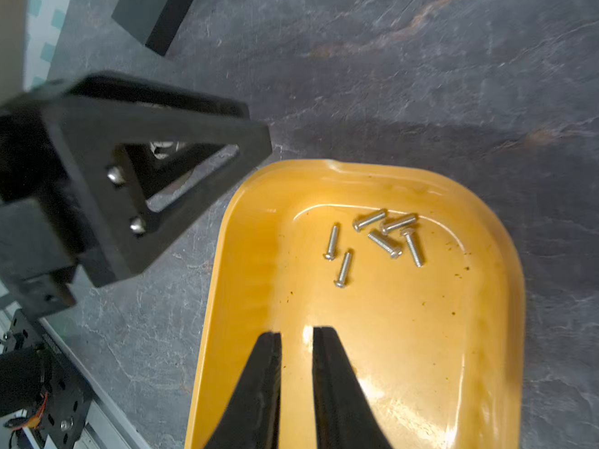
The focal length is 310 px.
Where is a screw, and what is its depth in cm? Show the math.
Location: (392, 249)
Edges: (371, 231), (399, 255)
Span in the image = sqrt((399 - 371)^2 + (255 - 231)^2) = 37 px
True span ≈ 2.4 cm
Depth = focal length * true span / span in the image = 310 * 2.4 / 37 = 20.1 cm
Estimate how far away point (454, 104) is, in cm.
20.9
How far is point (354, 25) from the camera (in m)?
0.255
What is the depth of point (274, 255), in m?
0.241
